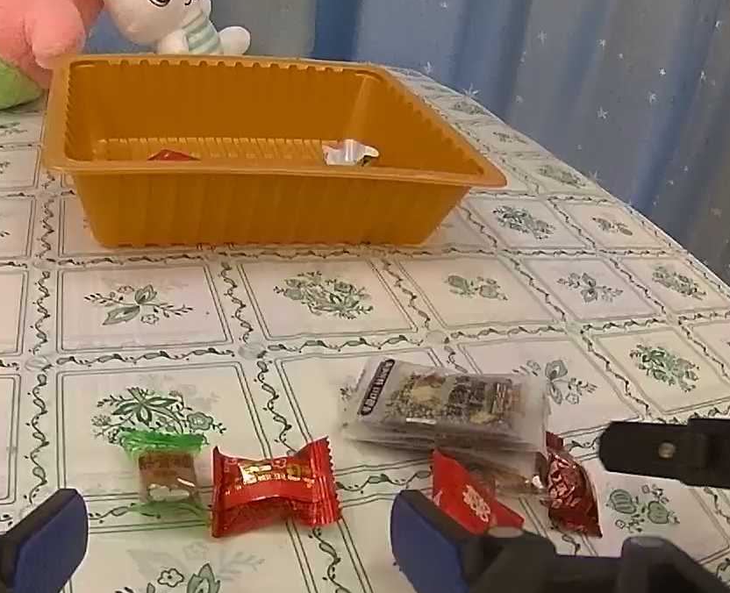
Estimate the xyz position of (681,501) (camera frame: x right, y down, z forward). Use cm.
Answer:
(15.8, 9.4, 28.1)

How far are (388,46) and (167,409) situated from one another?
2.593ft

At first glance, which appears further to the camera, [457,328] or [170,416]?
[457,328]

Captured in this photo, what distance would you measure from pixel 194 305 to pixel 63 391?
9.1cm

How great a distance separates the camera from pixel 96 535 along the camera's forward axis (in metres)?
0.203

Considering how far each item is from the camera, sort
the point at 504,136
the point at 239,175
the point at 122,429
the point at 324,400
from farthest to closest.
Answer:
the point at 504,136, the point at 239,175, the point at 324,400, the point at 122,429

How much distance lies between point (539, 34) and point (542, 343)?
742 mm

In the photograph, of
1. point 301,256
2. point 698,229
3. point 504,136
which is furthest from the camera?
point 698,229

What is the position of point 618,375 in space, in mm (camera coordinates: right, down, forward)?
(148, 42, 359)

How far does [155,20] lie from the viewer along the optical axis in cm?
54.7

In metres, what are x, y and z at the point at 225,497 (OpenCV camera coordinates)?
(-0.048, 0.070, 0.217)

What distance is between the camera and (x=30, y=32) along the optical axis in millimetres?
457

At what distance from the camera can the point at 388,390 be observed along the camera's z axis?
27.7 centimetres

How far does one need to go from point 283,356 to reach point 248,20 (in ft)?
2.116

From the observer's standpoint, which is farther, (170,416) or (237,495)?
(170,416)

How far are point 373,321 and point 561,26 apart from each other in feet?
2.604

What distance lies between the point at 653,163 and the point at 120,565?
42.26 inches

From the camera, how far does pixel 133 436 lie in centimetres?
23.2

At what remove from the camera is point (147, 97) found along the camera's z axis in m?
0.471

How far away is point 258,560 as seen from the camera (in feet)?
0.697

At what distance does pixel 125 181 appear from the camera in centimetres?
32.0

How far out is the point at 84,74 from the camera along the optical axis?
443 millimetres

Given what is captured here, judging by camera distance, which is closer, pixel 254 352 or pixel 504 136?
pixel 254 352
